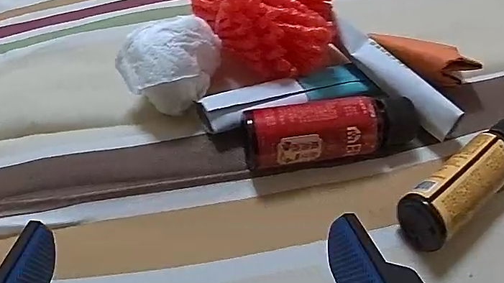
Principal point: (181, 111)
Question: Identify the white tube and give its position relative to the camera as x, y, z in cm, using the axes x right, y down, z forward.
Answer: (9.2, -1.3, 17.8)

Question: How many cm is the orange yarn ball from the camera along each axis? The axes are x right, y down, z forward; give signed x, y, z.
Answer: (3.2, -4.4, 18.9)

Question: camera frame is x right, y down, z forward. where is the white wad, in cm?
Answer: (-0.8, -2.1, 18.2)

